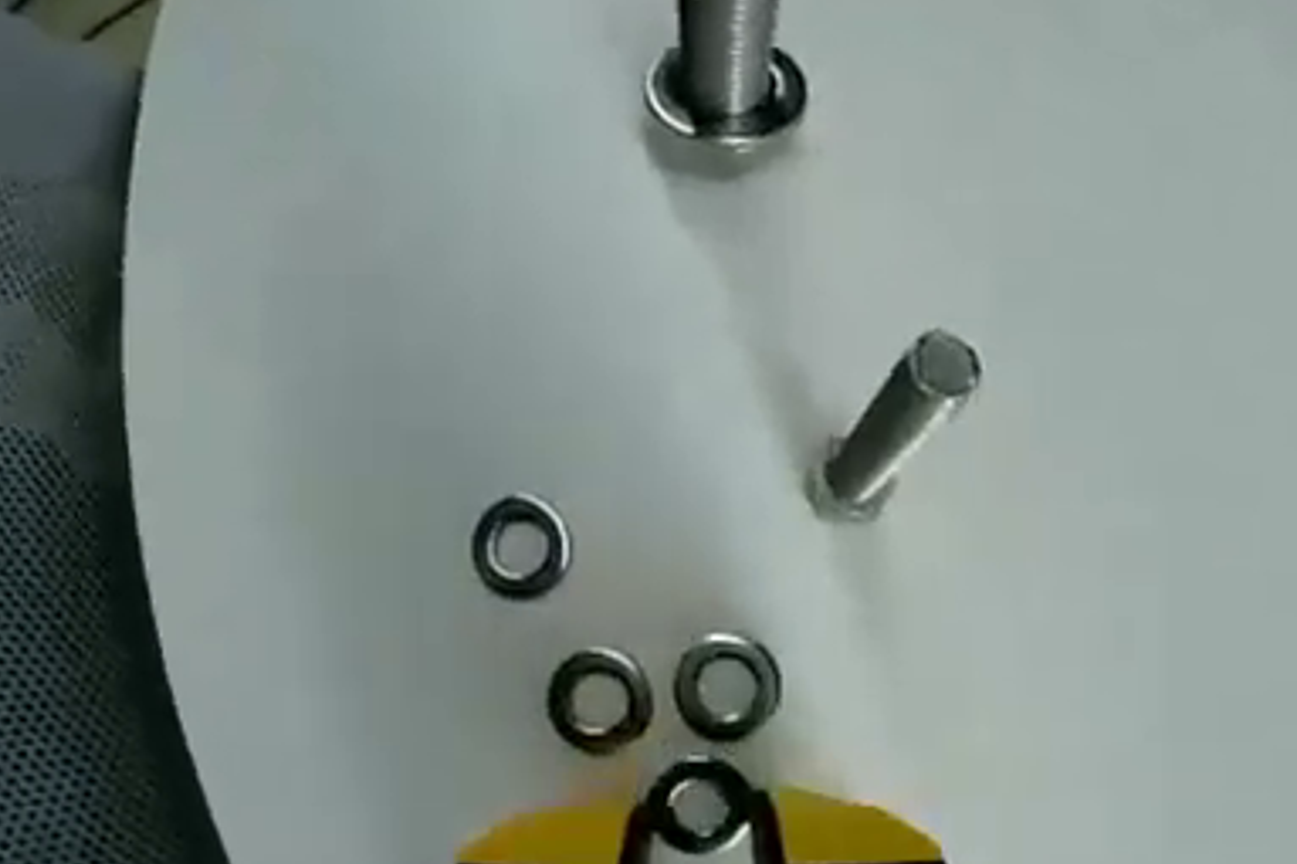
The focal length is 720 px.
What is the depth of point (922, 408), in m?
0.082
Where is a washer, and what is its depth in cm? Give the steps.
Location: (726, 648)
Opposite edges: (675, 687), (780, 687)
Size in the image = 780 − 675 = 105 px
Physical size ≈ 1.9 cm
Distance = focal length × physical size / size in the image = 720 × 1.9 / 105 = 13.0 cm
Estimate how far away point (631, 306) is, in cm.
14.8
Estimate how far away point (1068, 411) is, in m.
0.139
